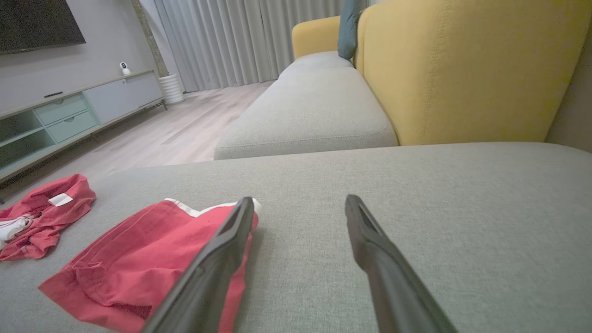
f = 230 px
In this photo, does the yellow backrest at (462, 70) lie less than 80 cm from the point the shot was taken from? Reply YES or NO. YES
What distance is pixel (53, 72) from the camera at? 202.0 cm
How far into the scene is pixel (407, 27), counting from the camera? 55.1 cm
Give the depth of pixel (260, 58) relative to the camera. 357.3 cm
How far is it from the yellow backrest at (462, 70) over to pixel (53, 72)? 317.3 cm
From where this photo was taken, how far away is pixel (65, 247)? 33.7 cm
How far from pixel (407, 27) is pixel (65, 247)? 82.9 cm
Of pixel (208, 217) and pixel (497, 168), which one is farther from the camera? pixel (497, 168)
